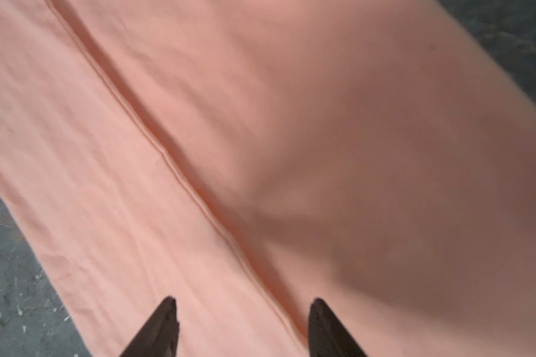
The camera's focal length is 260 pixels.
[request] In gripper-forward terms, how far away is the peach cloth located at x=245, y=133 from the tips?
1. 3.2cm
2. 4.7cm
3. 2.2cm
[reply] 2.
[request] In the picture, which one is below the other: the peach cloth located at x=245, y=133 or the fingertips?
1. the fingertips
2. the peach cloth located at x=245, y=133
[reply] 1.
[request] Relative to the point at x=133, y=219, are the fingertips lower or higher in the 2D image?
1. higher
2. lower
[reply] 2.
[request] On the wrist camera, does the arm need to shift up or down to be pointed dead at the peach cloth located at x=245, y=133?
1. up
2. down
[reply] 1.
